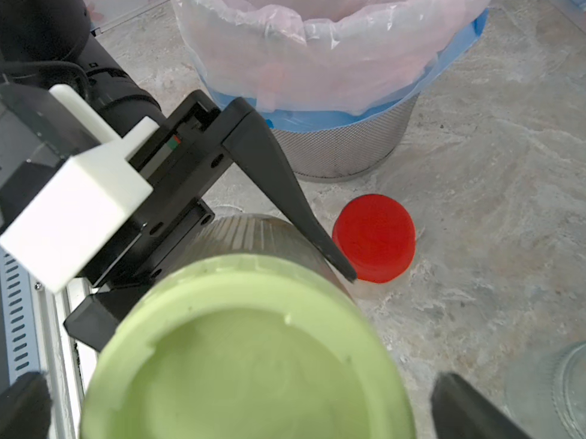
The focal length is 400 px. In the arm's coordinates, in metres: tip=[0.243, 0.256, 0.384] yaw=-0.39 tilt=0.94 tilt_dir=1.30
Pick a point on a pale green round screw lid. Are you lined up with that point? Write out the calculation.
Pale green round screw lid: pixel (245, 420)
Spot straight below the gripper: (249, 394)
Gap right in the image ≈ -0.001 m
Gap up in the image ≈ -0.006 m
Image right, in the arm's axes = (cos(yaw), sin(yaw)) = (cos(-0.39), sin(-0.39)) = (0.925, -0.380)
Image up, in the arm's axes = (-sin(yaw), cos(yaw)) = (0.380, 0.925)
Move = gap right · image right + gap up · image up = -0.001 · (0.925, -0.380) + (-0.006) · (0.380, 0.925) = (-0.003, -0.005) m
New position = tip + move = (0.243, 0.256) + (-0.003, -0.005) = (0.240, 0.251) m
Length of the move = √((-0.003)² + (-0.005)²) = 0.006 m
Lined up (within 0.02 m)? 0.006 < 0.02, so yes
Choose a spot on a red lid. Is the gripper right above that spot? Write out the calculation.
Red lid: pixel (373, 232)
Spot straight below the gripper: (249, 394)
Gap right in the image ≈ 0.070 m
Gap up in the image ≈ 0.112 m
Image right, in the arm's axes = (cos(yaw), sin(yaw)) = (cos(-0.39), sin(-0.39)) = (0.925, -0.380)
Image up, in the arm's axes = (-sin(yaw), cos(yaw)) = (0.380, 0.925)
Move = gap right · image right + gap up · image up = 0.070 · (0.925, -0.380) + 0.112 · (0.380, 0.925) = (0.107, 0.077) m
New position = tip + move = (0.243, 0.256) + (0.107, 0.077) = (0.350, 0.333) m
Length of the move = √(0.107² + 0.077²) = 0.132 m
Lined up (within 0.02 m)? 0.132 ≥ 0.02, so no
